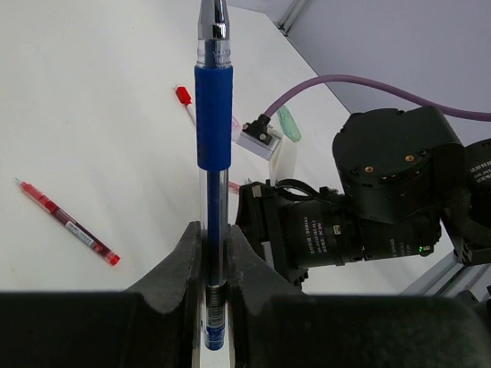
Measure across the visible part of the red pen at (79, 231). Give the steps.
Actual size ≈ 12.5 cm
Endpoints: (17, 179), (117, 263)
Size in pixels = √((117 − 17)² + (263 − 179)²) = 131 px
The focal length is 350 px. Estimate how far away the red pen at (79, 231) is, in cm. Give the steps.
Depth = focal length × actual size / size in pixels = 350 × 12.5 / 131 = 33.4 cm
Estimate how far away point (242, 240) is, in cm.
12.3
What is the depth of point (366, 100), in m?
0.836
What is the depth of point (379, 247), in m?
0.257
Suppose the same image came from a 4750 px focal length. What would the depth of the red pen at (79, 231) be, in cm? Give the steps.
Depth = focal length × actual size / size in pixels = 4750 × 12.5 / 131 = 453.2 cm
